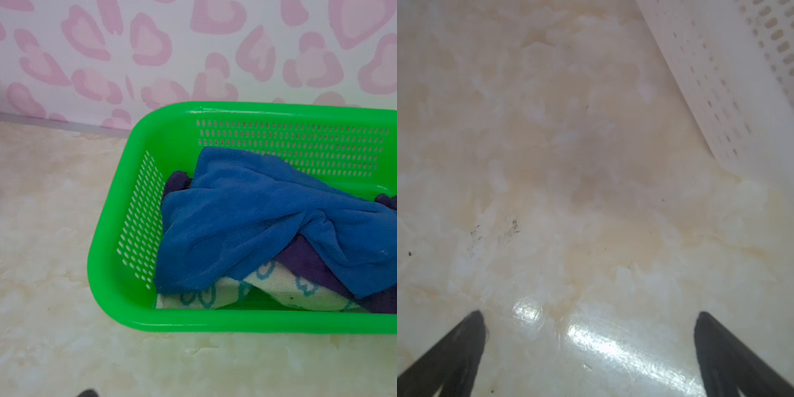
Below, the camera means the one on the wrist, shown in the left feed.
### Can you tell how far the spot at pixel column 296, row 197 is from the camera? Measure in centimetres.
About 30.3 centimetres.

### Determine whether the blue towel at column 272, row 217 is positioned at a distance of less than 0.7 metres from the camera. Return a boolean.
true

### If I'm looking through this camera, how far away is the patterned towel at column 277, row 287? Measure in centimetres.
The patterned towel at column 277, row 287 sits about 29.3 centimetres away.

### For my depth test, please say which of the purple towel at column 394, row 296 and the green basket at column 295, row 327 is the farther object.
I'd go with the purple towel.

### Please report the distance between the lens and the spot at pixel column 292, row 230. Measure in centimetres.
The camera is 29.3 centimetres from the spot at pixel column 292, row 230.

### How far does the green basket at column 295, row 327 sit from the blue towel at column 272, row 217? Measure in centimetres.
It comes to 10.6 centimetres.

